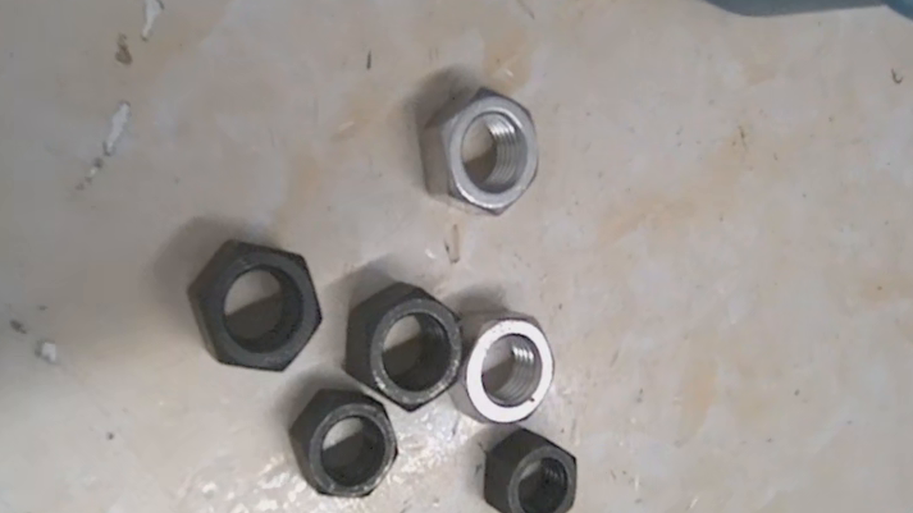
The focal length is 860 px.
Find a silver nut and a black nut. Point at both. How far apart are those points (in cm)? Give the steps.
Silver nut: pixel (480, 136), depth: about 19.9 cm
Black nut: pixel (259, 333), depth: about 18.2 cm
Gap in the image plane: about 6.5 cm
Depth gap = 19.9 - 18.2 = 1.7 cm
Straight-line distance = sqrt(gap in the image plane^2 + depth gap^2) = sqrt(6.5^2 + 1.7^2) = 6.7 cm
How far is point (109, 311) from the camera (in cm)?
17.1
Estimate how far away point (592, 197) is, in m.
0.217
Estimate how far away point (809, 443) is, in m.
0.266
